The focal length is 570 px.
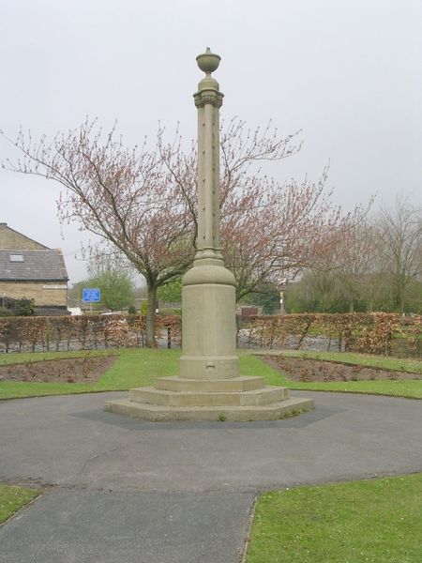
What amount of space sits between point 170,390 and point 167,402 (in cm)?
49

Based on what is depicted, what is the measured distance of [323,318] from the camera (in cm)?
2405

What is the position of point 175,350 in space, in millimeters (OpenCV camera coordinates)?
(-1384, 2713, 22594)

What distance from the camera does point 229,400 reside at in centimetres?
864

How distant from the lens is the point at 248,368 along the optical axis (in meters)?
16.7

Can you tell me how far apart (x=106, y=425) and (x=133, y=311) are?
168 ft

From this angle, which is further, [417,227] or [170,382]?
[417,227]

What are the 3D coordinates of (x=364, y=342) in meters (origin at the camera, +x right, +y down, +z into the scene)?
(6.21, 2.45, 23.23)

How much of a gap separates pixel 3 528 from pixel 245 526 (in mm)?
1762

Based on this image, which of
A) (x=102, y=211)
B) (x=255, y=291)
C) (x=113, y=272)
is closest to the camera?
(x=102, y=211)

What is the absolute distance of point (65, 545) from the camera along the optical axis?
3.90 meters

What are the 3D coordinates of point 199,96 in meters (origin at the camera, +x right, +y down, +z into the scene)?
(-0.21, -3.27, 10.14)

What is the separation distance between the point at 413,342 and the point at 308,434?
53.9ft

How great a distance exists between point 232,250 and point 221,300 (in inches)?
643

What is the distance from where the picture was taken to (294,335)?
25.2m

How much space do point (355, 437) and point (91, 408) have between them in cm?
450

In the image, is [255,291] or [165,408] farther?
[255,291]

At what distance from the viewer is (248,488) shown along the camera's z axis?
16.6 ft

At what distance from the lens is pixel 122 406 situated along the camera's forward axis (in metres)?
8.79

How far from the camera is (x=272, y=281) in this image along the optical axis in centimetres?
2775

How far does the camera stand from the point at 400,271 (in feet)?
133

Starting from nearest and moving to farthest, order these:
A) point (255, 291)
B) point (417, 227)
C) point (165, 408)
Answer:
point (165, 408), point (255, 291), point (417, 227)

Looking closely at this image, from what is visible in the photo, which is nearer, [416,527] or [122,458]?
[416,527]
